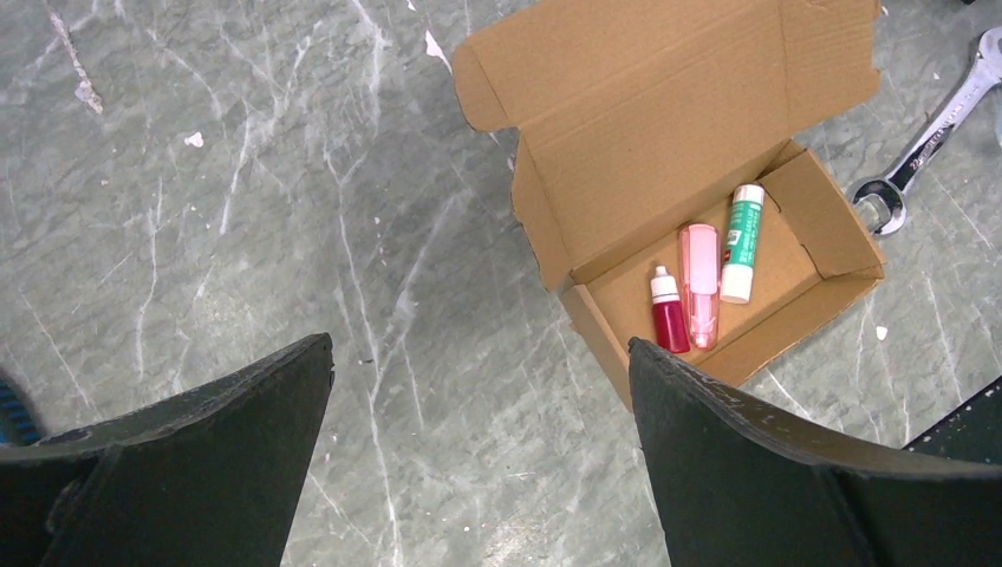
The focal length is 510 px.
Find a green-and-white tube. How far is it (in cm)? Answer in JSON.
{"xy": [741, 242], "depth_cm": 34.6}
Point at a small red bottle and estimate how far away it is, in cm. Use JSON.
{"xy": [670, 320], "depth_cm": 33.3}
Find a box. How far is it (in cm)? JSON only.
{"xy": [709, 154], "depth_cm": 30.7}
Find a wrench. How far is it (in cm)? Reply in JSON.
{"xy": [935, 142], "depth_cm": 38.7}
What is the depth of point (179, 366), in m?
0.322
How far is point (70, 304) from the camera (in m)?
0.322
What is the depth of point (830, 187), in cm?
32.3
